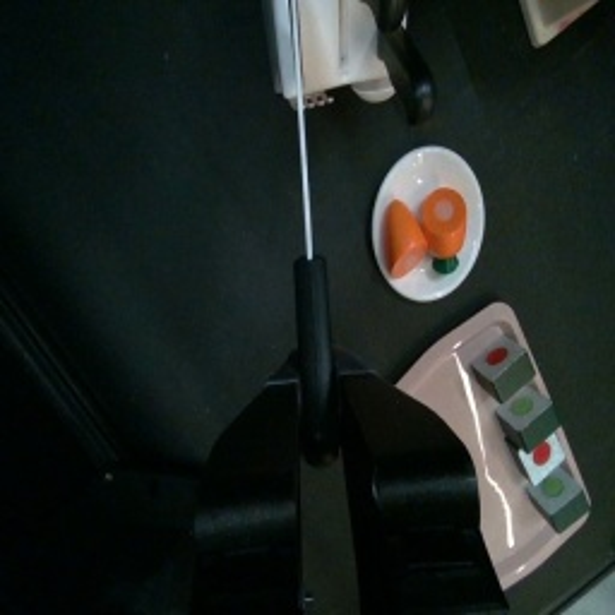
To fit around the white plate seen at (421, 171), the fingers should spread 9.5cm.
